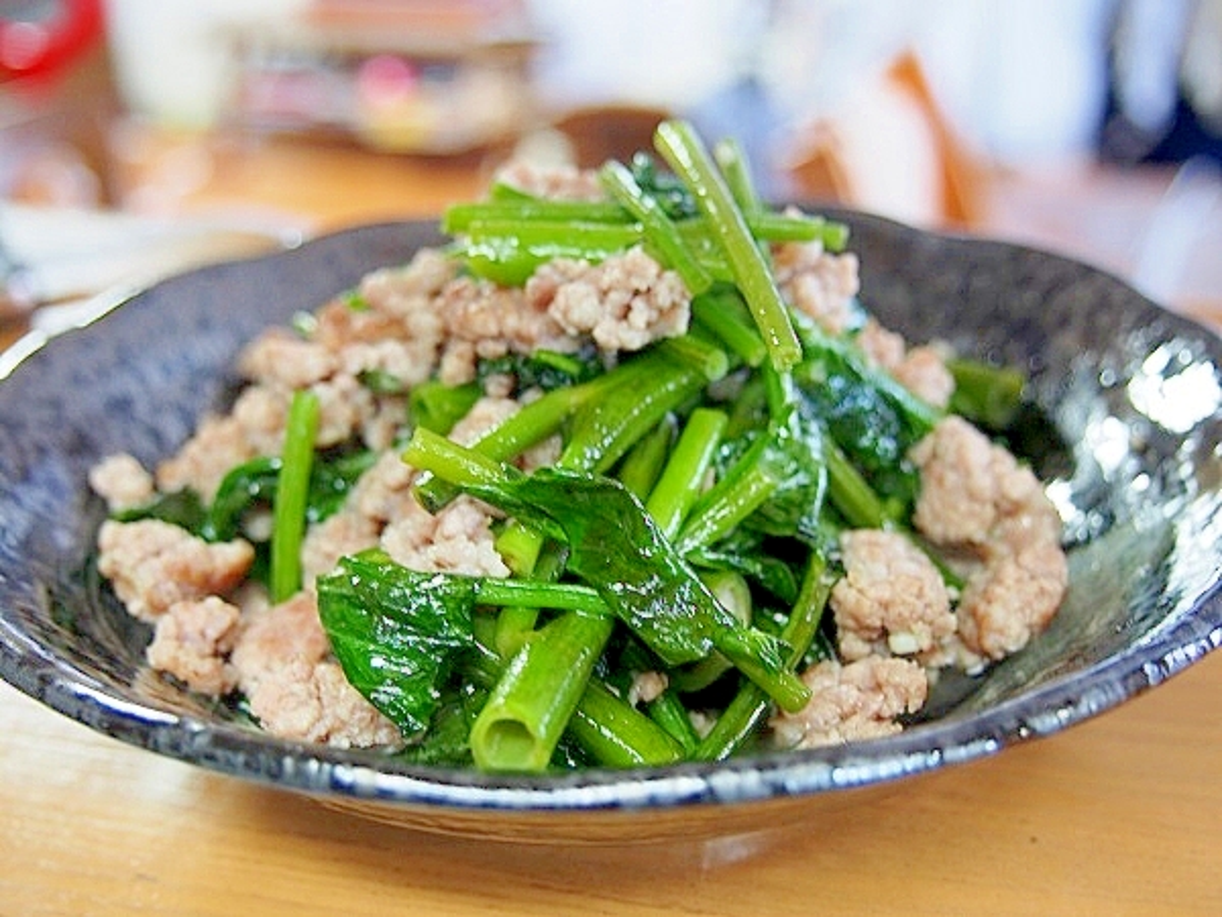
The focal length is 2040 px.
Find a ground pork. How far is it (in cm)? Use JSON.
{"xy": [990, 536], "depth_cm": 31.4}
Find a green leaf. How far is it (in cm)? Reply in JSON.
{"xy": [396, 632], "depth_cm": 26.9}
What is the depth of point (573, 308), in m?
0.296
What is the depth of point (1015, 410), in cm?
34.6
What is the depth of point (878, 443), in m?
0.317
